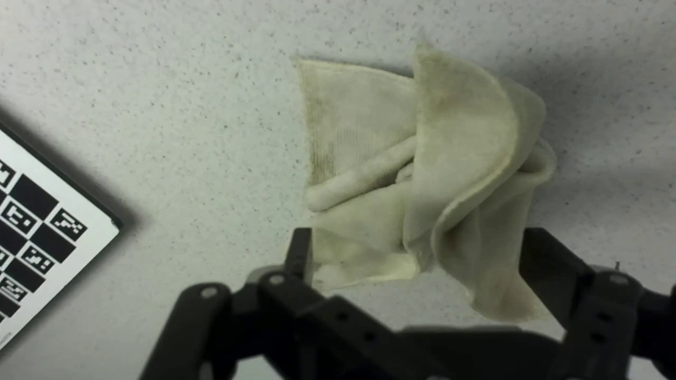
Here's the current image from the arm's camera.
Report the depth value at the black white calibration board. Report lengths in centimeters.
30.4
